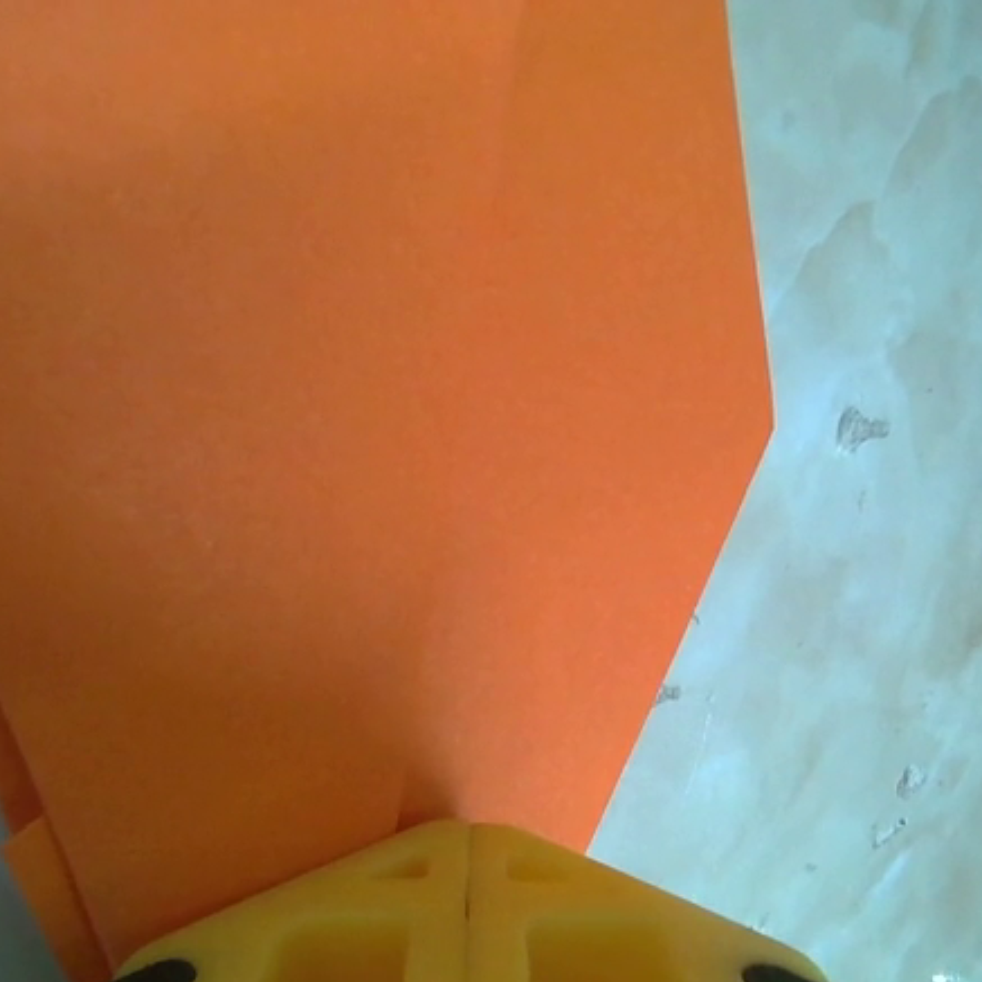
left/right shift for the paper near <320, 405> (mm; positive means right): -13
